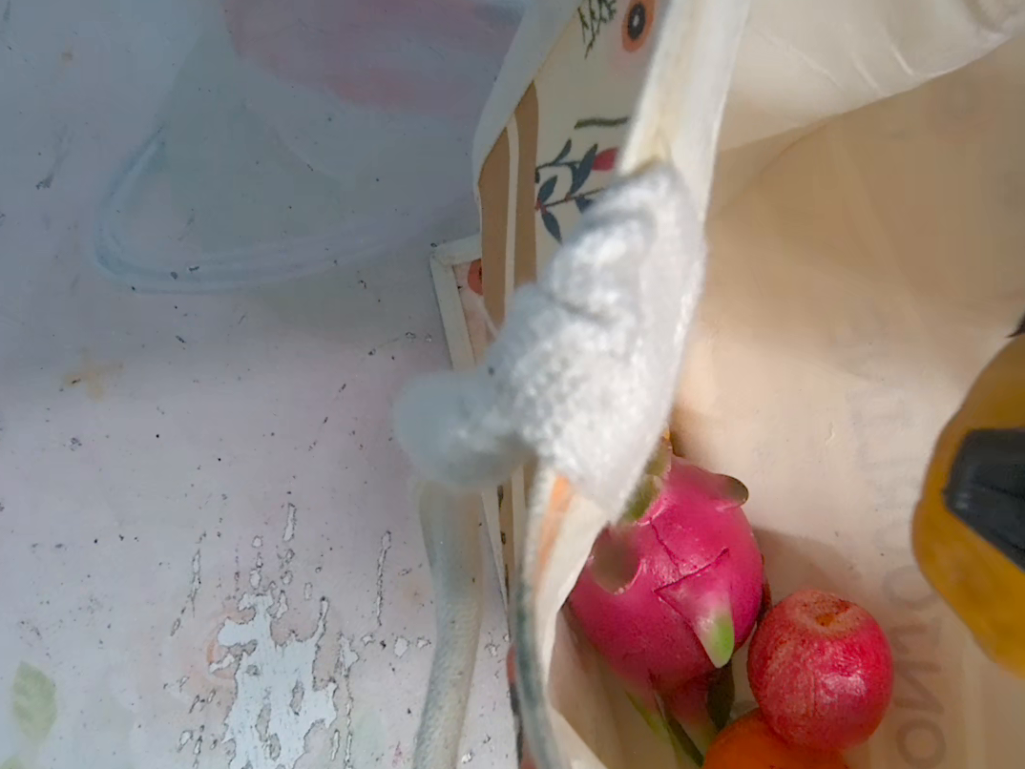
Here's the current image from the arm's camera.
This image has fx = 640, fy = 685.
Looking at a see-through print of this image from the printed side, is the pink dragon fruit at (664,581) to the left or right of the red apple? Left.
Counting the pink dragon fruit at (664,581) and the red apple, how many lie further left in the image than the red apple: one or none? One.
